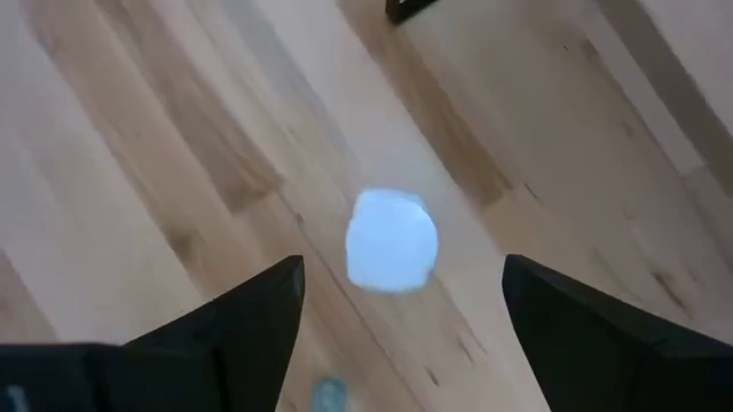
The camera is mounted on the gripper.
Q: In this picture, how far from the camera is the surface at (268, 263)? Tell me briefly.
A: Looks like 238mm.
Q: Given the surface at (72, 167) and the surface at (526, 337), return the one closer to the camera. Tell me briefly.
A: The surface at (526, 337) is the nearer one.
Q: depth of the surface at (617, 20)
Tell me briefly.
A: Its depth is about 252mm.
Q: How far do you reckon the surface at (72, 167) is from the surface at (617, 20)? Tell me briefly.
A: roughly 377mm
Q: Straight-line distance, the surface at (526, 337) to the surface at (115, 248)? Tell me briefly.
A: It comes to 248mm.
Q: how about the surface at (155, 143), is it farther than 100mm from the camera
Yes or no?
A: Yes.
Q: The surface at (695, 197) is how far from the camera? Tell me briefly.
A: It's about 248mm away.
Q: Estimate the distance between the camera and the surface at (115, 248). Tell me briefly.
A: Depth: 235mm.
